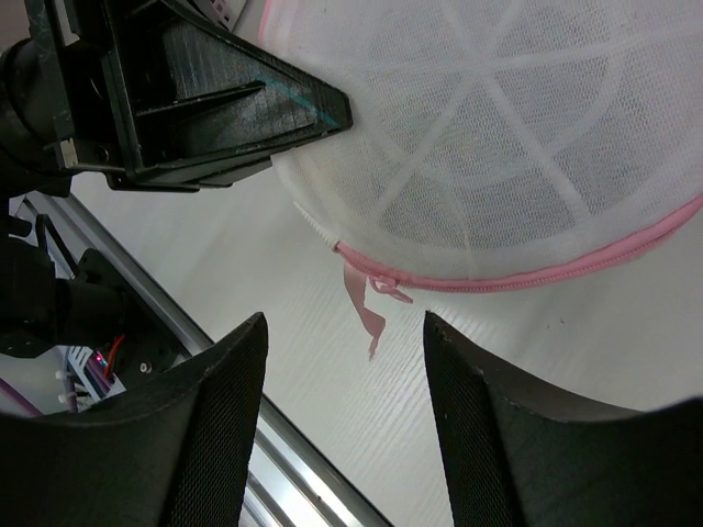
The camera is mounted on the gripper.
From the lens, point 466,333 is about 27.5 cm away.
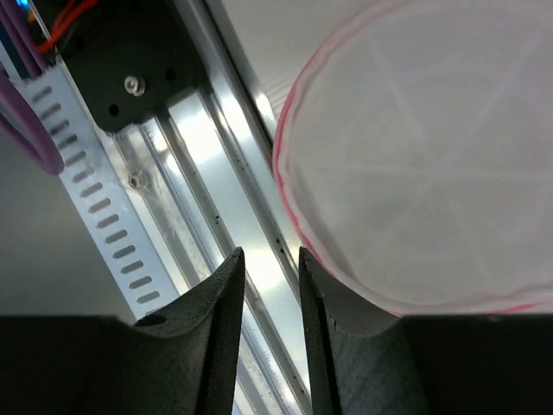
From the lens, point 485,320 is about 3.4 cm away.
